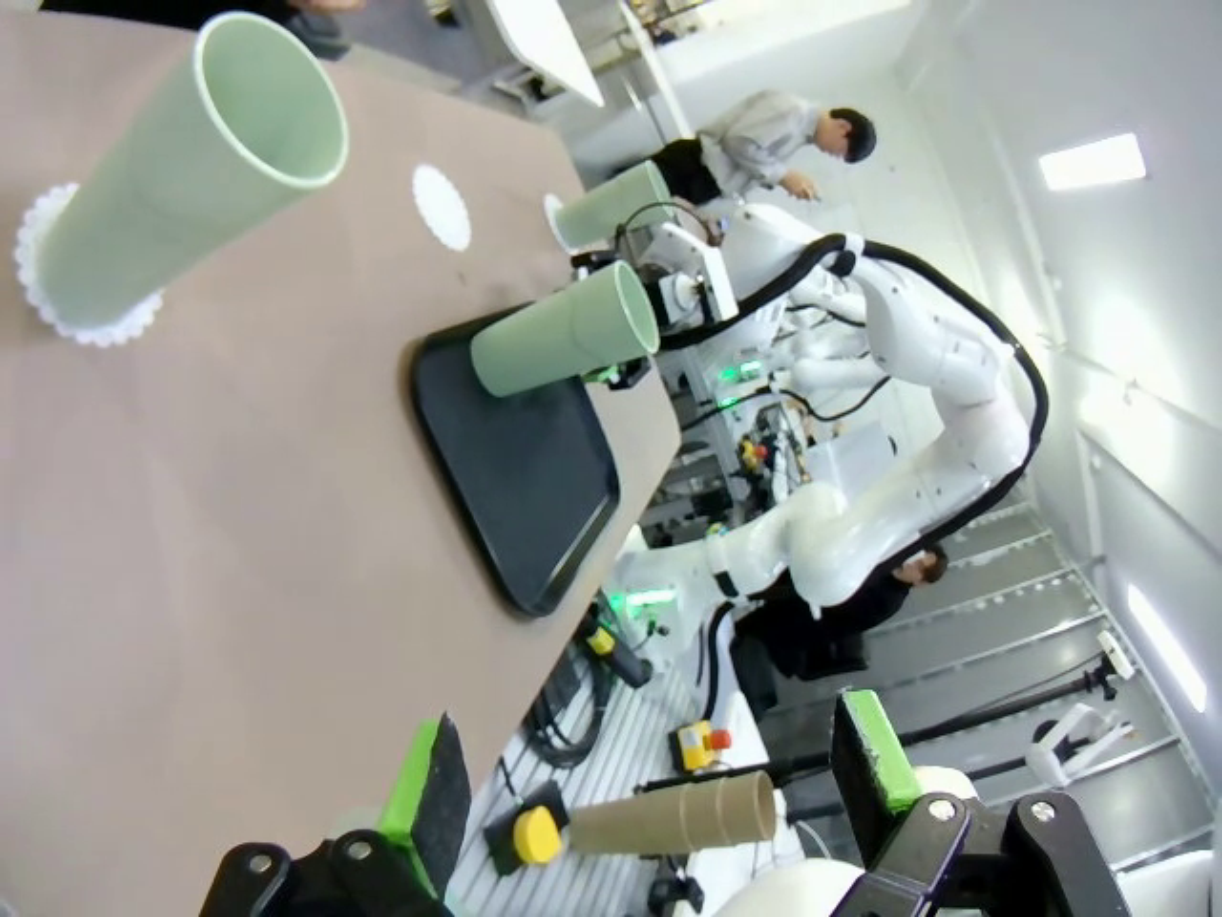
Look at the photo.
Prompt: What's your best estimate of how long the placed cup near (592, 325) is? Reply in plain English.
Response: At full length, the placed cup near (592, 325) measures close to 17.0 centimeters.

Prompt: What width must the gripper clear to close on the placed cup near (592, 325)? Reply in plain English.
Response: The breadth of the placed cup near (592, 325) is about 7.2 centimeters.

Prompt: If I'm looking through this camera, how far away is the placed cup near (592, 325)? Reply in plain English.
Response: The depth of the placed cup near (592, 325) is 57.0 centimeters.

